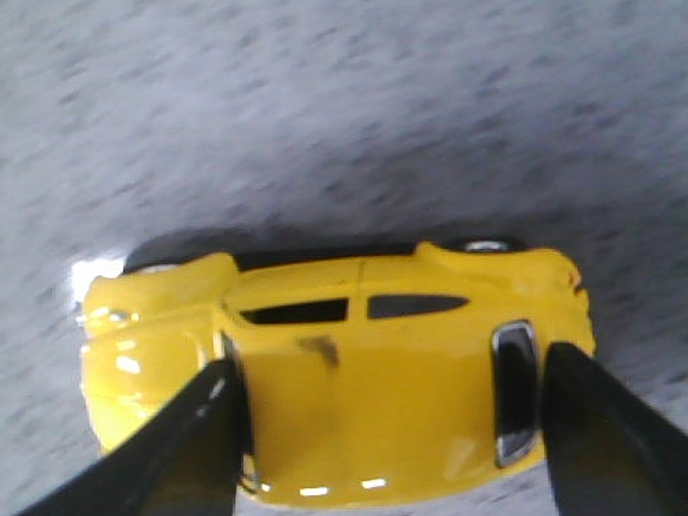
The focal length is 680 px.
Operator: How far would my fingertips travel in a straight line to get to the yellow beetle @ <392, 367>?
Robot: About 1.1 cm.
